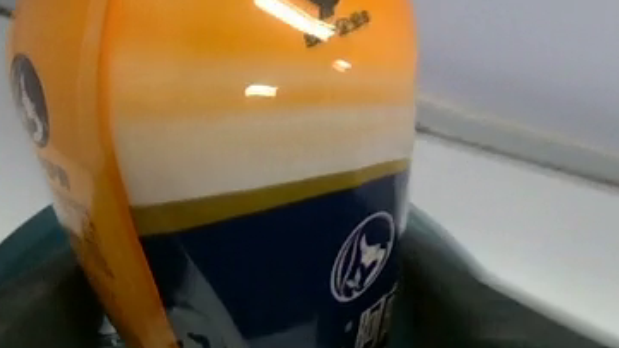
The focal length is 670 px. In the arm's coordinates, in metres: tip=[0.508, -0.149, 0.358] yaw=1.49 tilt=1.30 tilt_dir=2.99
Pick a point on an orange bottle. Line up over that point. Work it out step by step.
Orange bottle: at (213, 40)
Where the gripper would land: (254, 243)
Gap right in the picture ≈ -0.019 m
Gap up in the picture ≈ 0.007 m
Picture right, in the arm's axes = (cos(yaw), sin(yaw)) = (cos(1.49), sin(1.49)) = (0.081, 0.997)
Picture up, in the arm's axes = (-sin(yaw), cos(yaw)) = (-0.997, 0.081)
Move = gap right × picture right + gap up × picture up = -0.019 × (0.081, 0.997) + 0.007 × (-0.997, 0.081) = (-0.009, -0.018) m
Goal = tip + move = (0.508, -0.149) + (-0.009, -0.018) = (0.499, -0.167) m
Distance to move = √((-0.009)² + (-0.018)²) = 0.02012 m
Already lined up (within 0.02 m)? 0.02012 ≥ 0.02, so no
